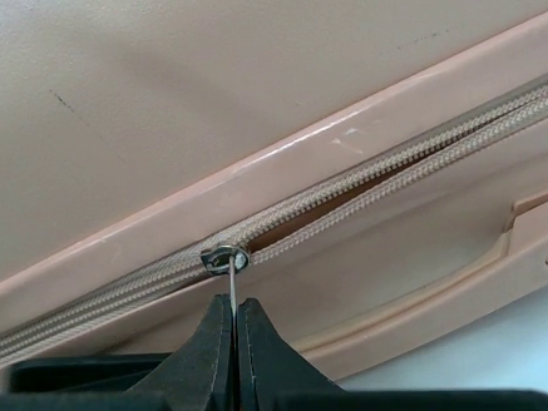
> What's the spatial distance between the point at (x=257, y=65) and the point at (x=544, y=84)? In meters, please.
0.085 m
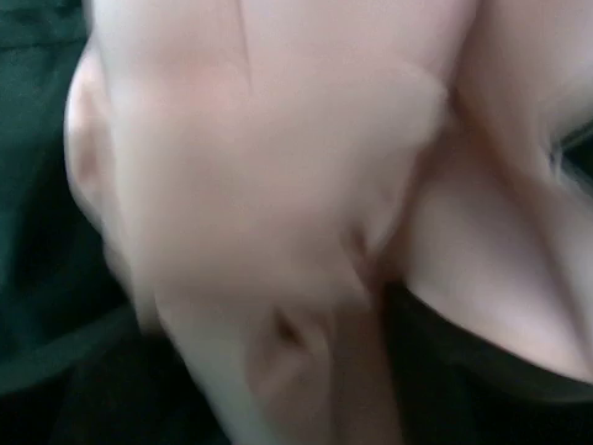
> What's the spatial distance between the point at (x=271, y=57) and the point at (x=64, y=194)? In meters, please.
0.066 m
